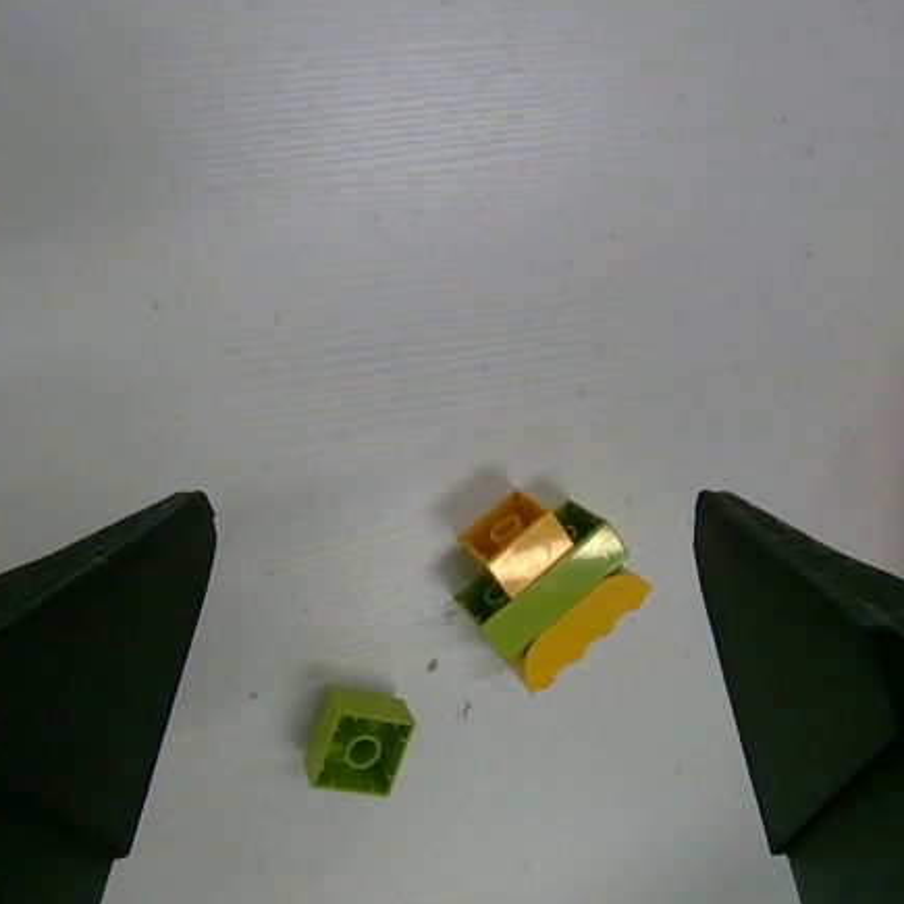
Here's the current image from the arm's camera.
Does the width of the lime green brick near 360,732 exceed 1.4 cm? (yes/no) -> Yes
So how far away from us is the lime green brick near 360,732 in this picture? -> 30.2 cm
